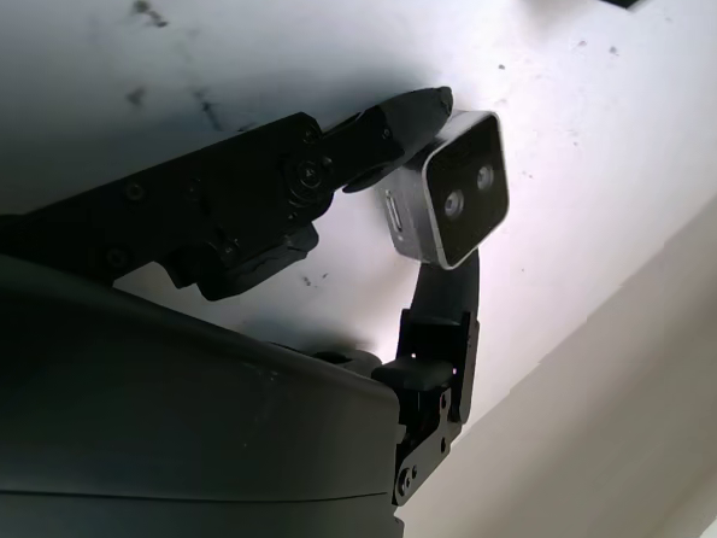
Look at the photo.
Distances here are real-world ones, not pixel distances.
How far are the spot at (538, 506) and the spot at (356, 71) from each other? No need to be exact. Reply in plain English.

Roughly 80 cm in a straight line.

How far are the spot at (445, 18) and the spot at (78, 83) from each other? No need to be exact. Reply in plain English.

Roughly 9 cm in a straight line.

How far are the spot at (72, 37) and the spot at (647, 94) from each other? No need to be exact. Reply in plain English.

Roughly 28 cm in a straight line.

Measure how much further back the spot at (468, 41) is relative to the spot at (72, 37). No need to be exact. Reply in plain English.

6 cm.

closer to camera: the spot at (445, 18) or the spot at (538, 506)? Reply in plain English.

The spot at (445, 18), by the look of it.

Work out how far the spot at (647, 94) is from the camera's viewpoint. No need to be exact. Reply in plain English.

It's 26 cm away.

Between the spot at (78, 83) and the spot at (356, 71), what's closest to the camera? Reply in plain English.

The spot at (78, 83) is nearer the lens.

